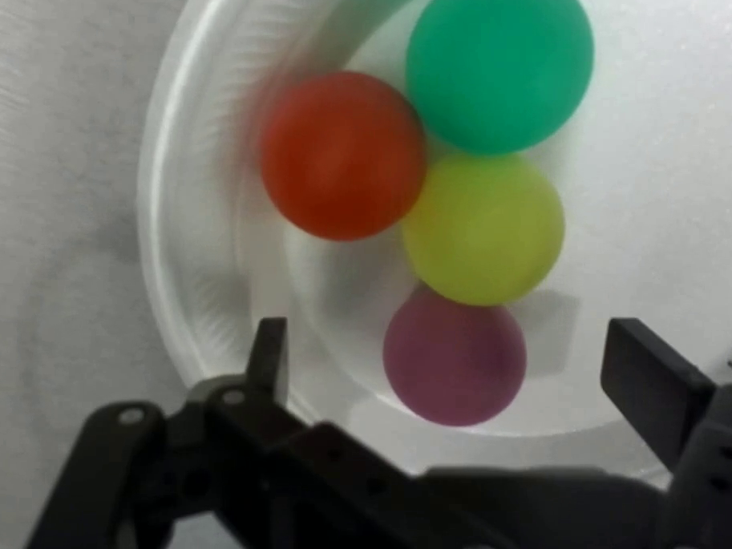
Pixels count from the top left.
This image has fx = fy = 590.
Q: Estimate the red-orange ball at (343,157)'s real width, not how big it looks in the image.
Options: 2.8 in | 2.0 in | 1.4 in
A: 1.4 in
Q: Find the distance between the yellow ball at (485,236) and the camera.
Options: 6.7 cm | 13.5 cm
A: 13.5 cm
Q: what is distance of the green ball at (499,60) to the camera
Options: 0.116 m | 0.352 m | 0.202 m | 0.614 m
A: 0.116 m
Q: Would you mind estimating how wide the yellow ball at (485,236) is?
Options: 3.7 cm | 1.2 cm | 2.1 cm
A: 3.7 cm
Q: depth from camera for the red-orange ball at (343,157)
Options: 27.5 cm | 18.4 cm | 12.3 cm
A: 12.3 cm
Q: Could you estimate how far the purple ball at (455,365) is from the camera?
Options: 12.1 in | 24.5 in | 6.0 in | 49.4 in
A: 6.0 in
